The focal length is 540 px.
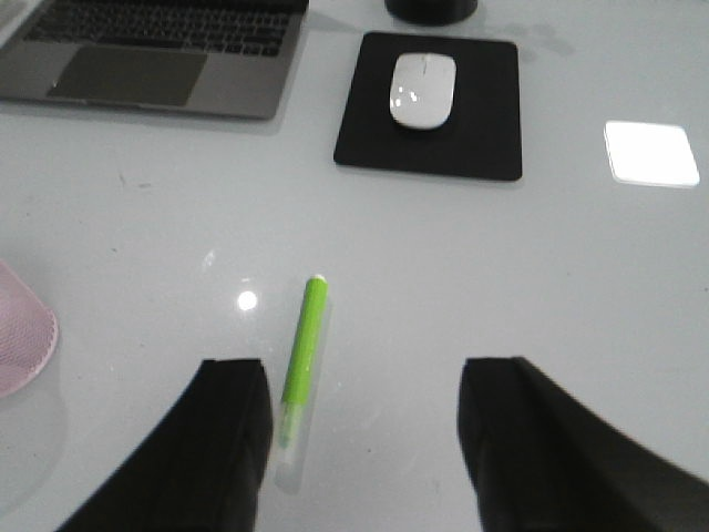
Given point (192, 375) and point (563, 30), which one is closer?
point (192, 375)

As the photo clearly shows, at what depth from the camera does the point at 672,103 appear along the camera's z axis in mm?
522

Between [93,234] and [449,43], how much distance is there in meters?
0.394

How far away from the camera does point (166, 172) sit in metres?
0.472

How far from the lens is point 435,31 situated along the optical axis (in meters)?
0.593

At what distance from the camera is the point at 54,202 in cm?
45.3

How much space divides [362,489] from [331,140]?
11.71 inches

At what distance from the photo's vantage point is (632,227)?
0.436 metres

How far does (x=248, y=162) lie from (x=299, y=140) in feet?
0.169

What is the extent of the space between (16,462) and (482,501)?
0.330m

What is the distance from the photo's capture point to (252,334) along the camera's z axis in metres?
0.384

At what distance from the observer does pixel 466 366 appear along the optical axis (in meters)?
0.115

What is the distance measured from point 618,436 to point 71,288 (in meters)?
0.404

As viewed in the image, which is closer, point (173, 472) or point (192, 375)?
point (173, 472)

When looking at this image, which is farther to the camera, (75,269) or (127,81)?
(127,81)

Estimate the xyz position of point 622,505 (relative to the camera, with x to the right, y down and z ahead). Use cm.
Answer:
(3.3, 3.1, 6.7)

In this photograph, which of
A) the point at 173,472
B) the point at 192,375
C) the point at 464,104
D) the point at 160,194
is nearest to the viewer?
the point at 173,472

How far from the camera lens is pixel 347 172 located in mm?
472

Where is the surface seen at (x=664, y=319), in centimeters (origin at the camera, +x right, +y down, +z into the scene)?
(22.1, 4.7, 38.8)

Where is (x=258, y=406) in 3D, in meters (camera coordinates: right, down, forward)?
(-0.018, 0.030, 0.106)

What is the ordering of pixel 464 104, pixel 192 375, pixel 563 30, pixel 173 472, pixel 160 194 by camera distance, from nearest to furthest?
pixel 173 472 → pixel 192 375 → pixel 160 194 → pixel 464 104 → pixel 563 30

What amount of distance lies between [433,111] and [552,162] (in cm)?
11.3

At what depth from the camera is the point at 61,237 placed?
43.2 centimetres
